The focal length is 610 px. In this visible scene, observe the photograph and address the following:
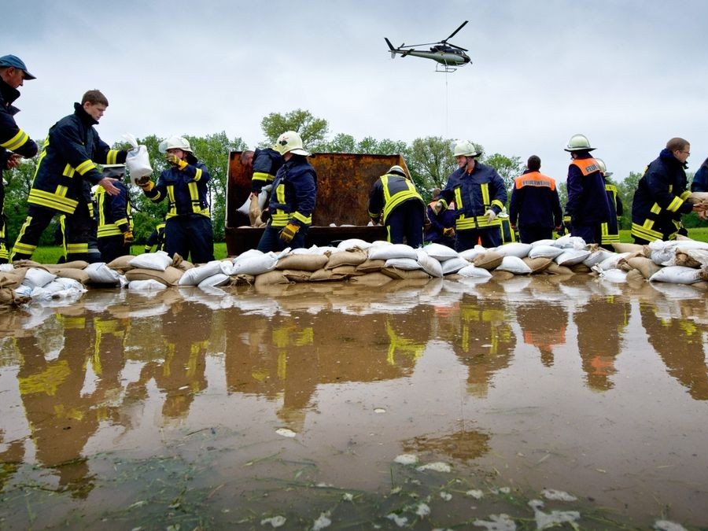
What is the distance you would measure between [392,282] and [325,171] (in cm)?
442

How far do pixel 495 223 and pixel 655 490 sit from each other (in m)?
5.84

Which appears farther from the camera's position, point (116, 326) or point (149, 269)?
point (149, 269)

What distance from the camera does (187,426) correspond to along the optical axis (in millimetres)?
1514

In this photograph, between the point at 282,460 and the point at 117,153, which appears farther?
the point at 117,153

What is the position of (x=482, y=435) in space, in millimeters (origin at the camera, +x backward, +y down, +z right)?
(-1379, 392, 297)

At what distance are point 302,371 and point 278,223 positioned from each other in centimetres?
410

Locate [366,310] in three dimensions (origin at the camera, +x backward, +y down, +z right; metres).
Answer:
(-3.34, 0.25, 0.07)

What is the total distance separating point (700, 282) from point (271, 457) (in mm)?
4138

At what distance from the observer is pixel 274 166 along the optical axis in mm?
6627

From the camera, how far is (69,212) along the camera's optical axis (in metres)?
5.24

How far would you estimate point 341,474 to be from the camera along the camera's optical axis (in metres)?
1.21

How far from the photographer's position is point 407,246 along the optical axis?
525 cm

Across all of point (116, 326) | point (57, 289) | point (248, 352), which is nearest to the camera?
point (248, 352)

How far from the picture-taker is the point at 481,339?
2.45m

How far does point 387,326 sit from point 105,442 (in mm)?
1574

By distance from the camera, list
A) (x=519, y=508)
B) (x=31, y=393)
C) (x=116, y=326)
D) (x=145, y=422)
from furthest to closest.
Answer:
1. (x=116, y=326)
2. (x=31, y=393)
3. (x=145, y=422)
4. (x=519, y=508)

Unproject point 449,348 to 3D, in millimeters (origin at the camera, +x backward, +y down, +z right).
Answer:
(-2298, 316, 367)

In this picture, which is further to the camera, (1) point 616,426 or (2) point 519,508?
(1) point 616,426

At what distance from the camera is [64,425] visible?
1557 millimetres

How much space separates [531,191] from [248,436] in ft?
19.5

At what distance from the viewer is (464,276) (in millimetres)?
5400

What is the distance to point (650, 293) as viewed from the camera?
3939mm
